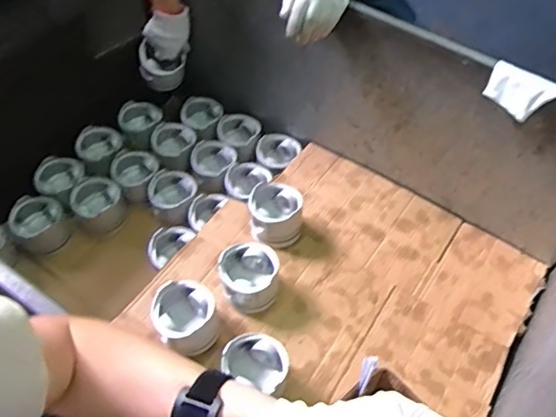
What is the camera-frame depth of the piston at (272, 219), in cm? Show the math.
Opposite edges: (275, 182), (275, 248)
True size parallel to the image plane ≈ 13.3 cm
Apparent size = 248 - 182 = 66 px
Focal length ≈ 520 px
Depth = focal length · true size / apparent size = 520 · 13.3 / 66 = 104.8 cm
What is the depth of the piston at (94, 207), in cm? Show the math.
Opposite edges: (98, 176), (98, 236)
True size parallel to the image plane ≈ 13.1 cm
Apparent size = 236 - 176 = 60 px
Depth = focal length · true size / apparent size = 520 · 13.1 / 60 = 113.5 cm
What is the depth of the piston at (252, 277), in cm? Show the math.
Opposite edges: (248, 242), (248, 314)
True size parallel to the image plane ≈ 13.2 cm
Apparent size = 314 - 242 = 72 px
Depth = focal length · true size / apparent size = 520 · 13.2 / 72 = 95.3 cm
